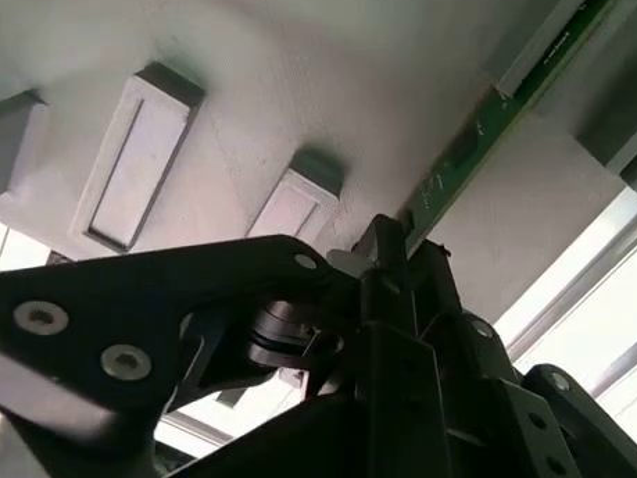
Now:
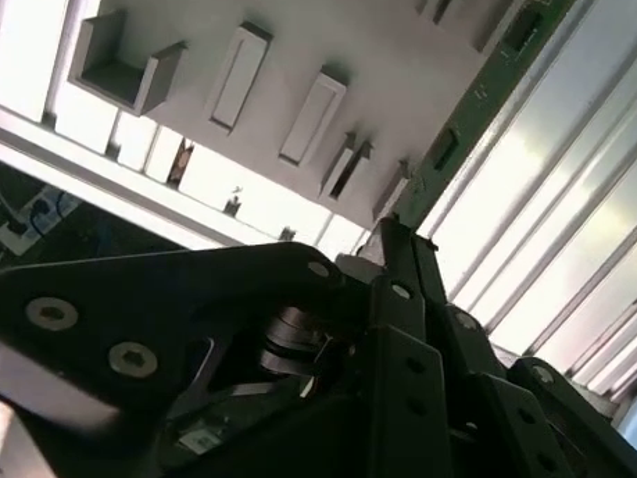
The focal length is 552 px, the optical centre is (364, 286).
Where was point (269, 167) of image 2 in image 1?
hidden
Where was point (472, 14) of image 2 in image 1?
[582, 81]
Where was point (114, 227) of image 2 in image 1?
hidden
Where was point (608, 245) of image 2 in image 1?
out of view
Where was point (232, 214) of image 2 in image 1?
hidden
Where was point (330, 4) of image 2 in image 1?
[316, 43]
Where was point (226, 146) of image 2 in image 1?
hidden
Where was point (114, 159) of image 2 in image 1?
out of view
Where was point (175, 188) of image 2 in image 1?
hidden
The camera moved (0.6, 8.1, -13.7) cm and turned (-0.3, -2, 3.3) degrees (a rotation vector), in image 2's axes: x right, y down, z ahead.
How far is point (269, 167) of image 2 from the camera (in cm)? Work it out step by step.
In image 1: hidden, so can't triangulate
Estimated depth: about 33.4 cm
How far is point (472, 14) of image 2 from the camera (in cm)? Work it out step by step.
In image 1: (582, 81)
Lens distortion: small
With the camera's turn undone = (582, 81) rotated by (0.3, 2, -3.3) degrees = (593, 62)
Parallax in x = 593 - 472 = 121 px
Pixels from centre = 593 - 364 = 229 px
Depth = (focal length * move right - pixels from centre * move ahead) / parallax = (552 * 0.6 - 229 * (-13.7)) / 121 = (331.2 - (-3137.3)) / 121 = 3468.5 / 121 = 28.7 cm
